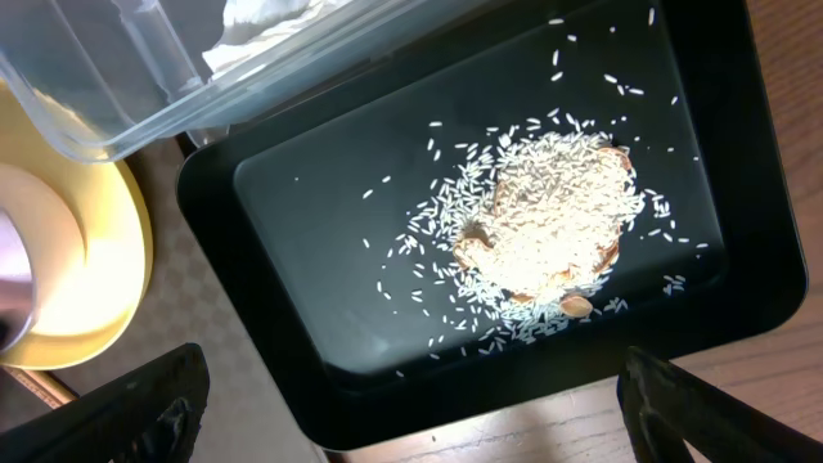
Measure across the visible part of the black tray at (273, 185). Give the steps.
Real size: about 27.7 cm
Edges: (225, 286), (771, 128)
Size in the image = sqrt((771 - 225)^2 + (286 - 128)^2) = 568 px
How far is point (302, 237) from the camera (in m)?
0.25
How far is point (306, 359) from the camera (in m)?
0.27
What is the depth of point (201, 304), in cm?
27.2
